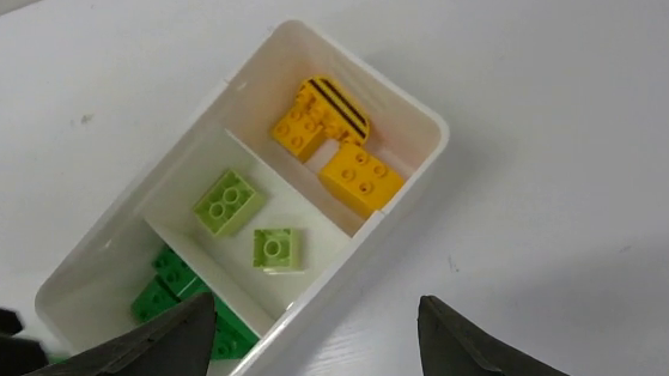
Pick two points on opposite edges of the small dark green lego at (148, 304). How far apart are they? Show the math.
Physical size ≈ 3.2 cm
Edge pixels: (134, 316), (166, 290)
Size in pixels = sqrt((166 - 134)^2 + (316 - 290)^2) = 41 px
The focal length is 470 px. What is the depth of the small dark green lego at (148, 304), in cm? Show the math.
Distance = focal length * physical size / size in pixels = 470 * 3.2 / 41 = 36.7 cm
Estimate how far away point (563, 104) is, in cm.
35.3
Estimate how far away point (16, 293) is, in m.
0.424
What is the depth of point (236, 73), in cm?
30.7
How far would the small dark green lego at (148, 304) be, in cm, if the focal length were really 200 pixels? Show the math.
Distance = focal length * physical size / size in pixels = 200 * 3.2 / 41 = 15.6 cm
